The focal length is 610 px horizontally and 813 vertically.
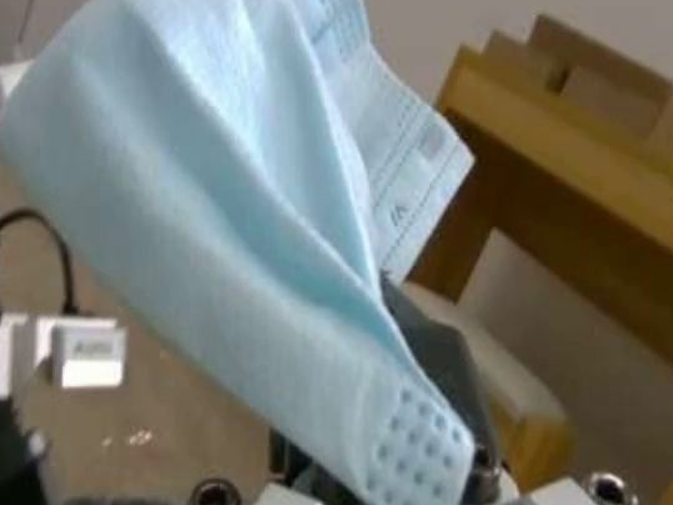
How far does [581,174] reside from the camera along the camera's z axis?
1.050 metres

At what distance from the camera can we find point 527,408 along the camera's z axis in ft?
2.599

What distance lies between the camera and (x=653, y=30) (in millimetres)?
1414

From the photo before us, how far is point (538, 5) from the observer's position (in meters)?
1.600

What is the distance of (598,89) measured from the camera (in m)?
1.089

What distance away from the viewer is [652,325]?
1.227 m

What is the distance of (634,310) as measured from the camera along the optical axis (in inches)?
49.01
